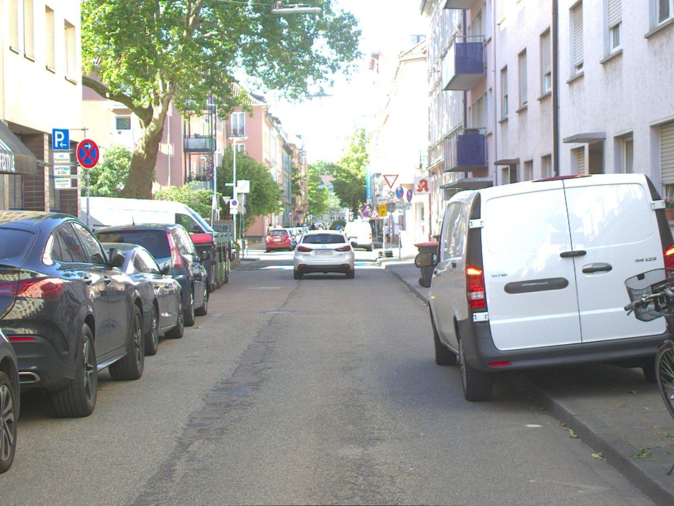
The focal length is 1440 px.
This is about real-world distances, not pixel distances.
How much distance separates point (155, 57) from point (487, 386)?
42.1 m

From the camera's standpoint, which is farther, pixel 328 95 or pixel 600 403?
pixel 328 95

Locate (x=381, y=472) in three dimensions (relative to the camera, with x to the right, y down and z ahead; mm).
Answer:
(275, 1364, 9068)

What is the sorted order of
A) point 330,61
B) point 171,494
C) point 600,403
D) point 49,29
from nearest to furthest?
point 171,494 → point 600,403 → point 49,29 → point 330,61

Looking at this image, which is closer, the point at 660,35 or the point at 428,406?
the point at 428,406

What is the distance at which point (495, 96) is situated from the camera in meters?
46.2

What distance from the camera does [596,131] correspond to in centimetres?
2714

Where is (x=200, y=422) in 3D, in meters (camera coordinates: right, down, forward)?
(-1.06, 1.31, 11.19)

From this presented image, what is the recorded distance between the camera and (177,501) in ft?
26.6

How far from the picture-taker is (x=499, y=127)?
1773 inches

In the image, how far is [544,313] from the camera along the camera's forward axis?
11.9m

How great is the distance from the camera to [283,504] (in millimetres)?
7912

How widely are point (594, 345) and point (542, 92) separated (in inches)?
912

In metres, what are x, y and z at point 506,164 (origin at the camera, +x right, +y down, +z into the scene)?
(4.91, -2.54, 41.62)

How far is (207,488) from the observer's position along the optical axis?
27.4 ft

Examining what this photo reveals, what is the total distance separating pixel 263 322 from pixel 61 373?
1185 centimetres

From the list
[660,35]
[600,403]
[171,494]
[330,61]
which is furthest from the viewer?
[330,61]

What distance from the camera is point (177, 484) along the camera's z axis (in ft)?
28.0

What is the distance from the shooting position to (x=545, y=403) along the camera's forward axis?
41.6 ft

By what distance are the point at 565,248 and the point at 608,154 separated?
1475cm

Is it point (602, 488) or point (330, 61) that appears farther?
point (330, 61)

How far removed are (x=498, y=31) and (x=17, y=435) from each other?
37444 mm

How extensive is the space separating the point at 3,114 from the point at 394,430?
1743cm
